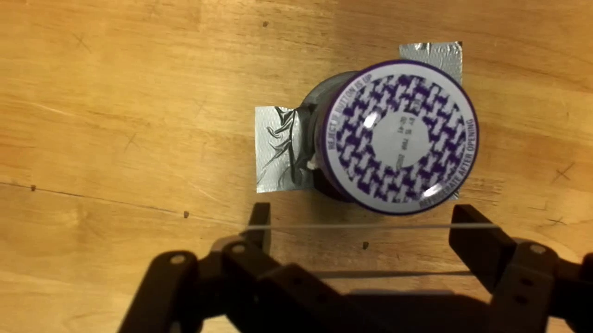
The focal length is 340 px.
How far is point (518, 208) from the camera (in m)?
0.276
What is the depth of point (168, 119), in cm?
27.7
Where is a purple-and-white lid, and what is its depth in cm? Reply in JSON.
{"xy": [398, 133], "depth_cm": 14.3}
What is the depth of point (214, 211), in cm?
28.4
